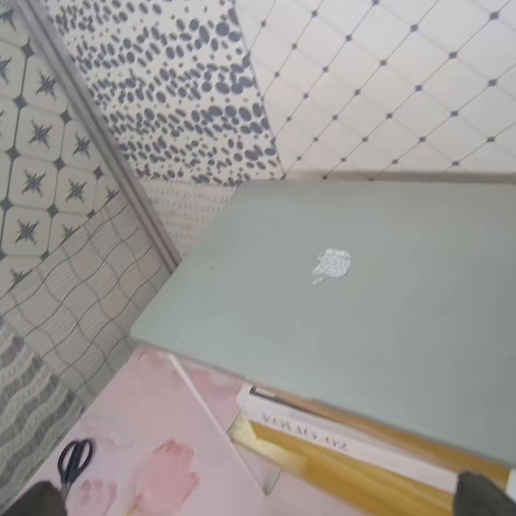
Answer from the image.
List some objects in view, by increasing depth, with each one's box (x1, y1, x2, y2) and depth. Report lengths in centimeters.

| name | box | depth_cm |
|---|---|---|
| white book | [238, 383, 458, 494] | 47.4 |
| black scissors | [58, 439, 94, 500] | 75.5 |

